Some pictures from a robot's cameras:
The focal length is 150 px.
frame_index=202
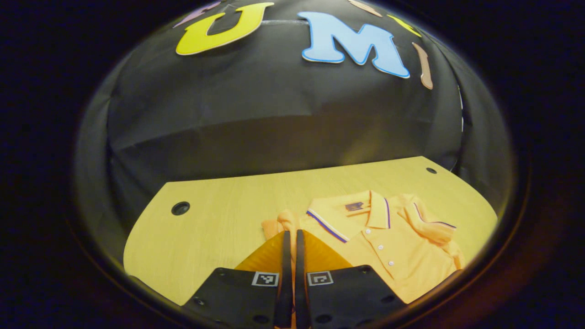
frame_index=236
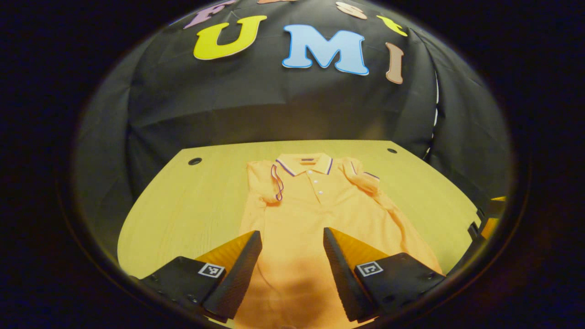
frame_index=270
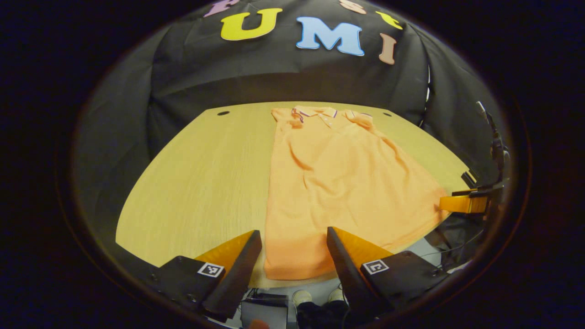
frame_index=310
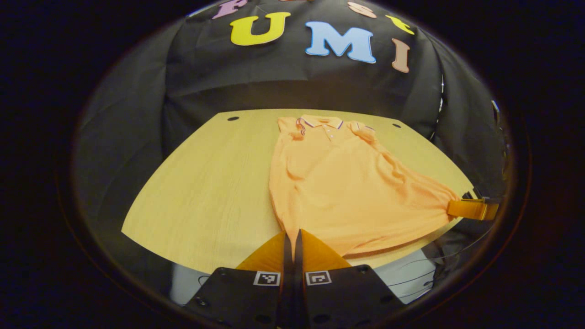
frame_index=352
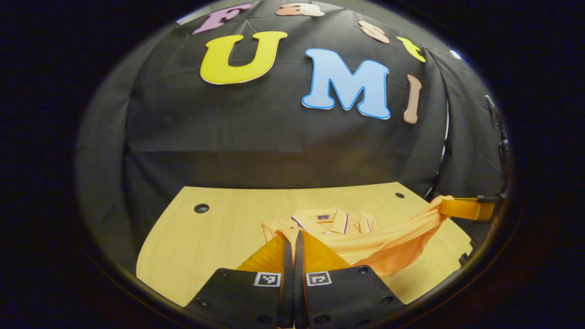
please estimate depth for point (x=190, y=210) approx. 404 mm
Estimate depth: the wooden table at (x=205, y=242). approx. 297 mm
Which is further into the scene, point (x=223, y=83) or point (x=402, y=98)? point (x=402, y=98)
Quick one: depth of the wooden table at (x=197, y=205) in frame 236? approx. 281 mm
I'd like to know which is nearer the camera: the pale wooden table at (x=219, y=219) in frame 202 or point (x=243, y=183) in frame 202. the pale wooden table at (x=219, y=219) in frame 202
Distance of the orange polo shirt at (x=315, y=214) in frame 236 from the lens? approx. 279 mm
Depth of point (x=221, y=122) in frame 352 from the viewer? approx. 468 mm
